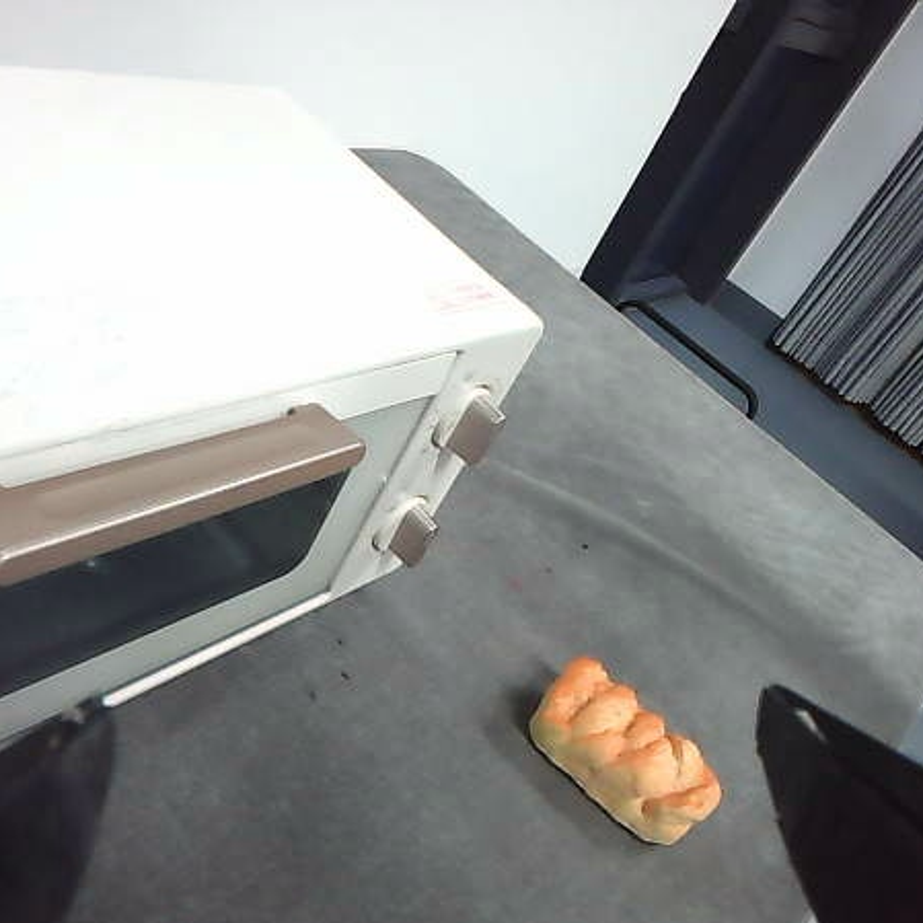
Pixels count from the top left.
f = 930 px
Please provide the camera-relative position of the handle as an (x, y, z) triple in centimetres, using the convention x forward, y left, z up.
Answer: 23.7, 10.6, -1.0
Give the coordinates of the white strip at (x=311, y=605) relative to where the fingertips meet when the gripper is closed, in centimetres, camera axes x forward, y left, z up.
Answer: 35.9, 6.7, -2.8
Find x, y, z, in centimetres, such that the bread is at the fingertip point plus (x, y, z) along the camera axes x forward, y left, z up.
Answer: 35.7, -10.5, -11.3
